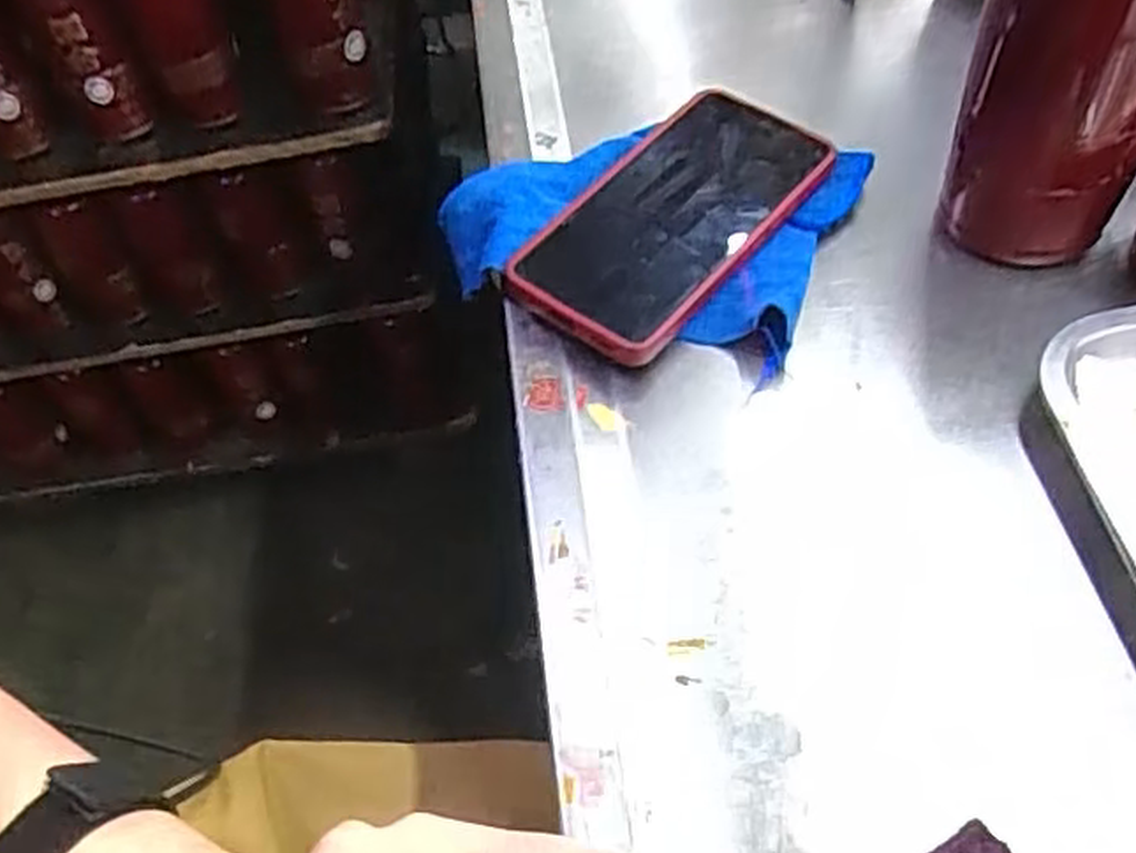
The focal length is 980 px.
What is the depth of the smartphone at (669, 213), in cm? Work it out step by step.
Edge pixels: (561, 335), (779, 116)
Physical size across the view: about 14.6 cm
Apparent size = sqrt((779 - 561)^2 + (335 - 116)^2) = 309 px
Depth = focal length * physical size / apparent size = 980 * 14.6 / 309 = 46.3 cm
